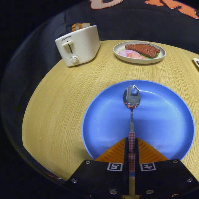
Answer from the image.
**Which one is closer up, the cream toaster at column 78, row 45 or the blue plate at column 163, row 118?**
The blue plate

**i need the depth for the spot at column 61, row 60
In cm, please.**
42.7 cm

**Measure the blue plate at column 163, row 118 to the cream toaster at column 78, row 45, straight line. In cm, please.**
32.6 cm

**camera to the spoon at column 131, row 107 distance pls
In cm, please.**
16.7 cm

**At what distance from the camera does the spot at column 119, row 65 appear? In cm, please.**
26.7 cm

**what depth is the spot at column 189, row 123 at
In cm, please.**
9.5 cm

